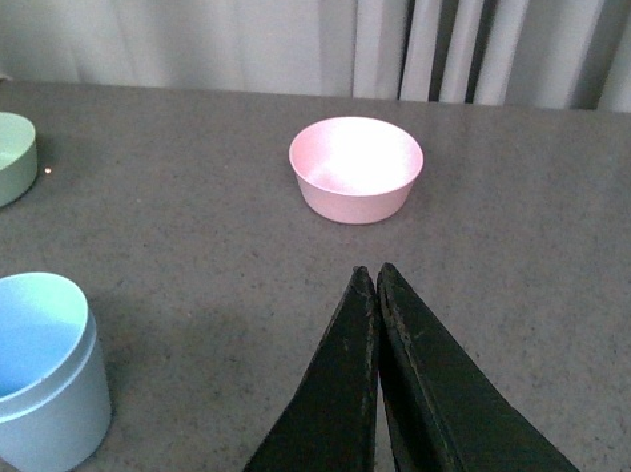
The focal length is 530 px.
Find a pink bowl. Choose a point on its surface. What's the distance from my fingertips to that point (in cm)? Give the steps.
Where the fingertips would meet: pixel (372, 279), depth ≈ 10.0 cm
Pink bowl: pixel (354, 164), depth ≈ 52.5 cm
Ahead = object depth - fingertip depth = 52.5 - 10.0 = 42.5 cm
Right of the fingertips ≈ 1.6 cm
Down from the fingertips ≈ -1.9 cm
Total distance = sqrt(ahead^2 + right^2 + down^2) = sqrt(42.5^2 + 1.6^2 + (-1.9)^2) = 42.6 cm
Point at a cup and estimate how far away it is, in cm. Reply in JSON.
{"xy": [8, 363], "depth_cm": 29.4}
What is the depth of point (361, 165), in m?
0.523
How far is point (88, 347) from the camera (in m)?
0.268
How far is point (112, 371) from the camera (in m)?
0.346
